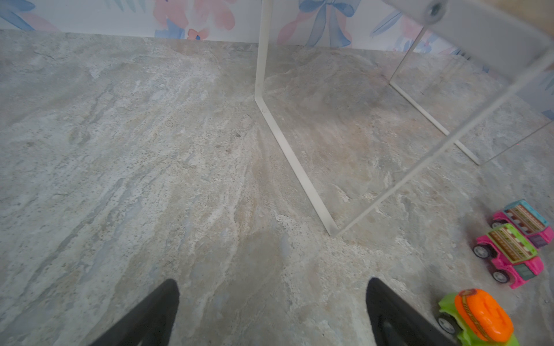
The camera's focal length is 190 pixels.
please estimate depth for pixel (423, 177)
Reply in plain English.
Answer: It's roughly 0.259 meters from the lens.
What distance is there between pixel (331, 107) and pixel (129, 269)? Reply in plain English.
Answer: It's about 0.307 meters.
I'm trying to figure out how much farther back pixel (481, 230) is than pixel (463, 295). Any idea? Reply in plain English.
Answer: 0.075 meters.
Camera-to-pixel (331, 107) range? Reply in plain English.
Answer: Looks like 0.307 meters.
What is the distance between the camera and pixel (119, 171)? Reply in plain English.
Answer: About 0.188 meters from the camera.
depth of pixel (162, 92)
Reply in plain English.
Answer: It's about 0.257 meters away.
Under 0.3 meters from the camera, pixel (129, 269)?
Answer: yes
